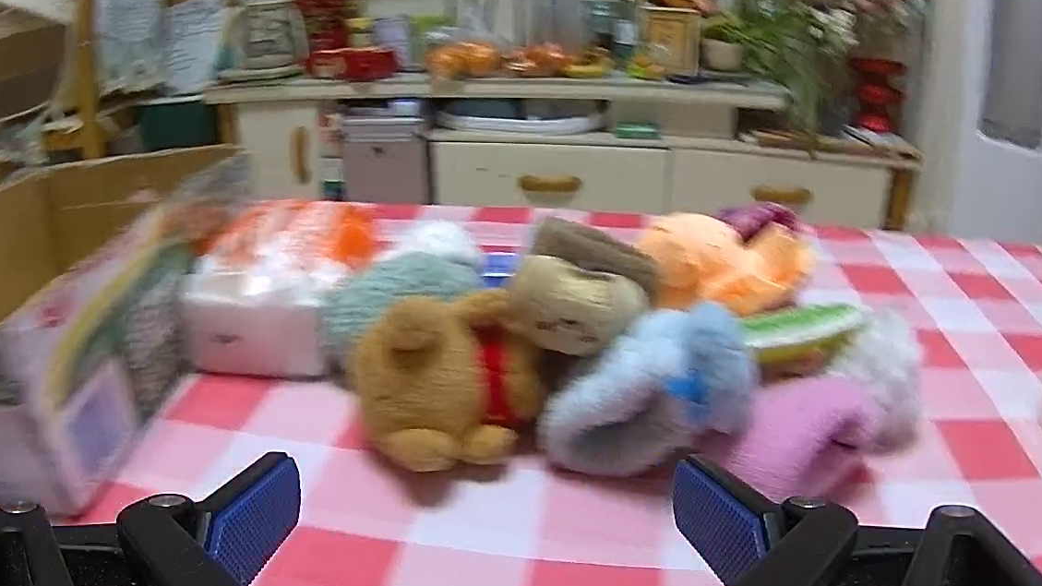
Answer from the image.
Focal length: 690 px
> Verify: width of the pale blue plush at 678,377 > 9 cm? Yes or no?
No.
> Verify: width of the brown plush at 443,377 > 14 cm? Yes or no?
No.
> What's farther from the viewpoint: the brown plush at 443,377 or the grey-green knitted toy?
The grey-green knitted toy.
